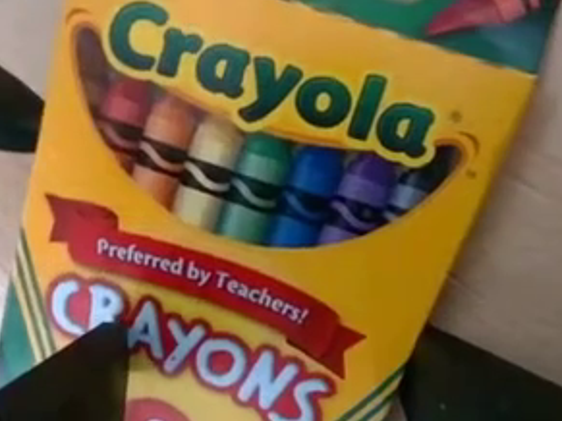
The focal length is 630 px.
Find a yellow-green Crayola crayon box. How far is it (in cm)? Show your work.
Position in the image: (279, 128)
Endpoints: (47, 107), (441, 282)
Apparent size = sqrt((441 - 47)^2 + (282 - 107)^2) = 431 px
True size: about 6.8 cm
Depth = focal length * true size / apparent size = 630 * 6.8 / 431 = 9.9 cm
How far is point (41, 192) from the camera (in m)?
0.11
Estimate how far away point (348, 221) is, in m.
0.10
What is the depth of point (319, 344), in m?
0.10
